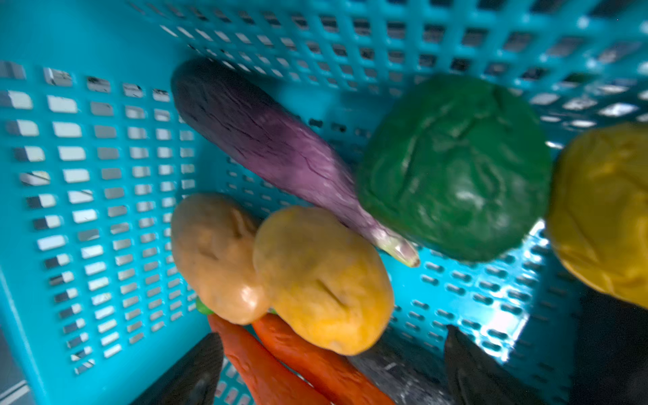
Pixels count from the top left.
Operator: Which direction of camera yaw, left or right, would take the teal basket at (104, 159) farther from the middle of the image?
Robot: Right.
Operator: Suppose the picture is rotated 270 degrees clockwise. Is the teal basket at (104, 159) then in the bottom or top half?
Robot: Bottom.
